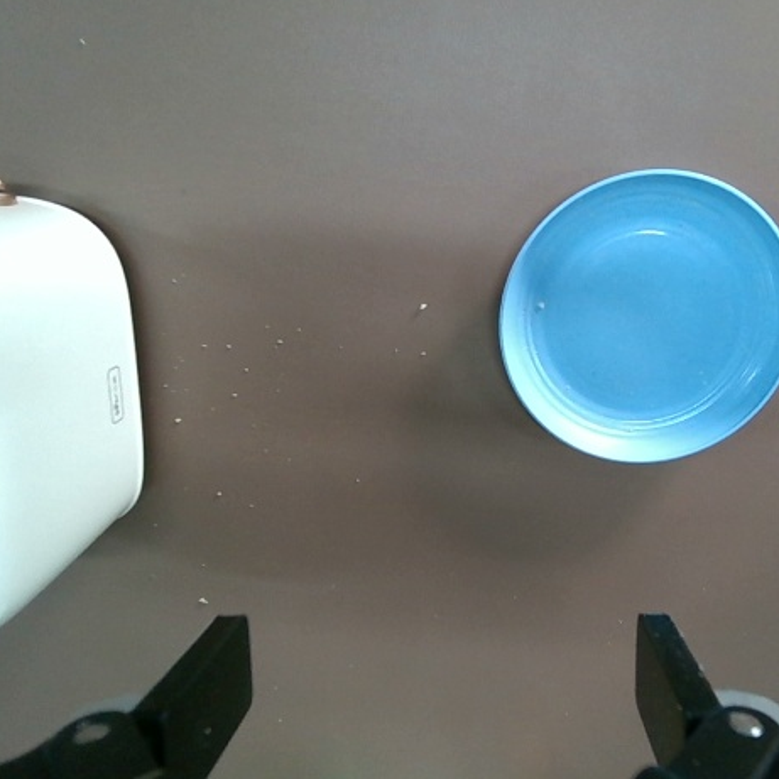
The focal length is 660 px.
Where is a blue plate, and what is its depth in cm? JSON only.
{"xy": [653, 305], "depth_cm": 44.5}
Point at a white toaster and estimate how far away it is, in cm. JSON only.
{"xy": [39, 389], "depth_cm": 34.5}
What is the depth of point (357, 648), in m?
0.542
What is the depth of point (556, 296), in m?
0.441
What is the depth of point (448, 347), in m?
0.457
